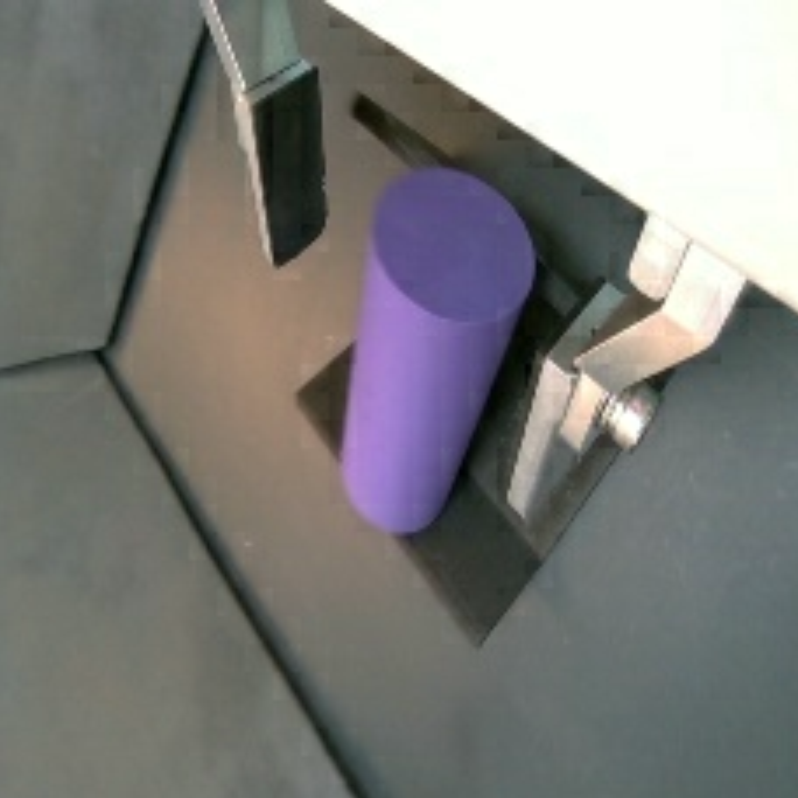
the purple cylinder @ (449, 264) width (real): 0.043 m.
